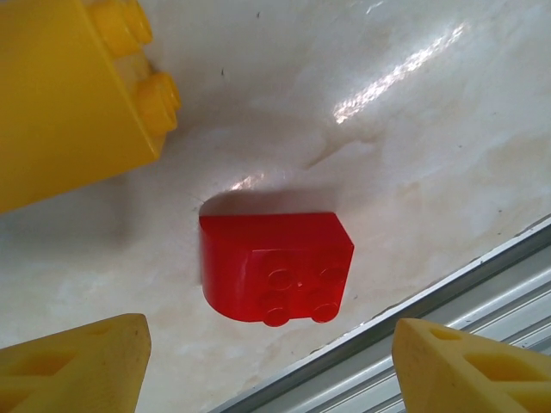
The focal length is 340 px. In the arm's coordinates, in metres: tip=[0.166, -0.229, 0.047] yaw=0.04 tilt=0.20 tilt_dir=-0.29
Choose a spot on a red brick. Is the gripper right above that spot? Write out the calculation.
Red brick: at (275, 268)
Going straight down, the gripper lands at: (263, 293)
Gap right in the image ≈ 0.004 m
Gap up in the image ≈ 0.010 m
Image right, in the arm's axes = (cos(yaw), sin(yaw)) = (cos(0.04), sin(0.04)) = (0.999, 0.040)
Image up, in the arm's axes = (-sin(yaw), cos(yaw)) = (-0.040, 0.999)
Move = gap right * image right + gap up * image up = 0.004 * (0.999, 0.040) + 0.010 * (-0.040, 0.999) = (0.004, 0.010) m
Target = tip + move = (0.166, -0.229) + (0.004, 0.010) = (0.170, -0.219) m
Length of the move = sqrt(0.004^2 + 0.010^2) = 0.011 m
Lined up (within 0.02 m)? 0.011 < 0.02, so yes
